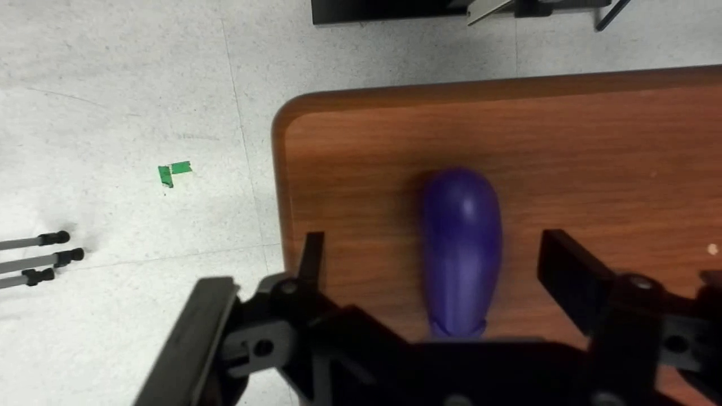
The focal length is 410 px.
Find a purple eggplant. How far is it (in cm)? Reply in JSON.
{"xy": [462, 213], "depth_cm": 16.2}
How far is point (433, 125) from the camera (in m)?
0.170
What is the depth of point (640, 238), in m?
0.184
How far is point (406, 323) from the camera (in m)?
0.188
